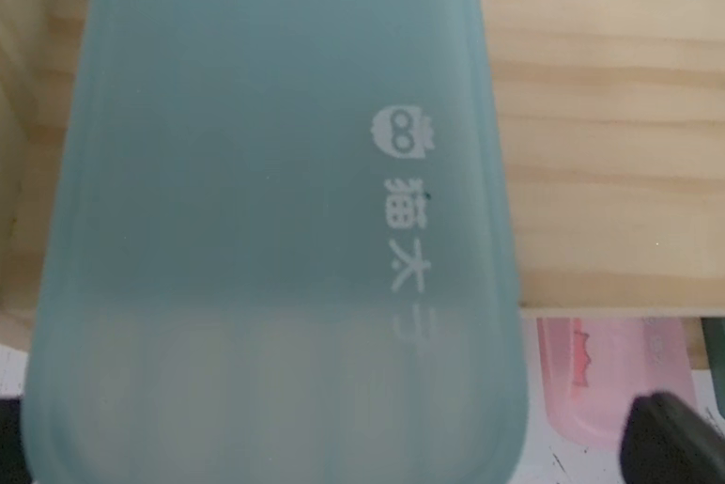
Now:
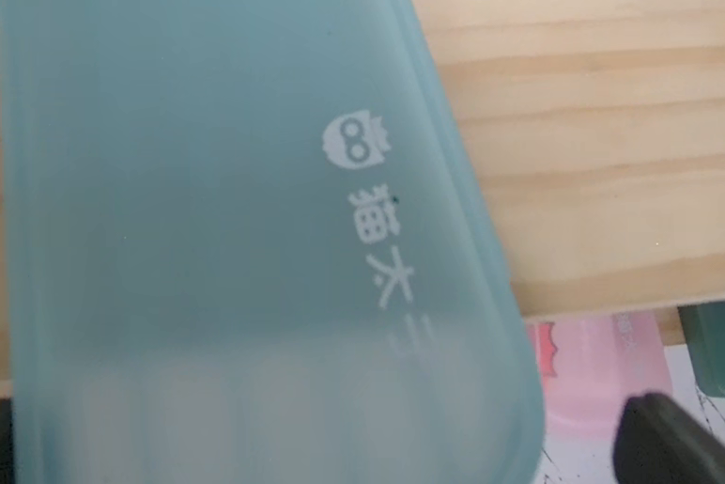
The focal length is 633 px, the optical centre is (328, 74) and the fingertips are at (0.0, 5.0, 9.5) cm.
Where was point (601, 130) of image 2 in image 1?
out of view
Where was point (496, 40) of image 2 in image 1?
[635, 50]
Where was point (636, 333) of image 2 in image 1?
[665, 352]
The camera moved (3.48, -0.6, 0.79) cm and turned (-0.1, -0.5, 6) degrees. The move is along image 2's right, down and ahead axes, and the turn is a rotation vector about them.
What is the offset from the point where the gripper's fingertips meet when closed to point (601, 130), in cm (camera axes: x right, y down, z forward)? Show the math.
In image 1: out of view, so can't triangulate
Depth by eye ≈ 12.9 cm
Right of the camera = (x - centre x) * depth / focal length = (601 - 328) * 12.9 / 633 = 5.6 cm
Down from the camera = (y - centre y) * depth / focal length = (130 - 74) * 12.9 / 633 = 1.1 cm
From the fingertips = (right, down, depth) - fingertips = (5.6, 1.1, 12.9) - (0.0, 5.0, 9.5) = (5.6, -3.9, 3.4) cm
Between the fingers? no
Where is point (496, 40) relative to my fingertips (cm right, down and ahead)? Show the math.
In image 1: (635, 50)
Lens distortion: small
With the camera's turn undone = (635, 50) rotated by (0.1, 0.5, -6) degrees = (638, 16)
Shift in x = 638 - 496 = 142 px
Pixels from centre = 638 - 328 = 310 px
Depth = (focal length * move right - pixels from centre * move ahead) / shift = (633 * 3.48 - 310 * 0.79) / 142 = (2202.84 - 244.9) / 142 = 1957.94 / 142 = 13.8 cm
Right of the camera = (x - centre x) * depth / focal length = (496 - 328) * 13.8 / 633 = 3.7 cm
Down from the camera = (y - centre y) * depth / focal length = (40 - 74) * 13.8 / 633 = -0.7 cm
From the fingertips = (right, down, depth) - fingertips = (3.7, -0.7, 13.8) - (0.0, 5.0, 9.5) = (3.7, -5.7, 4.3) cm
Between the fingers? no
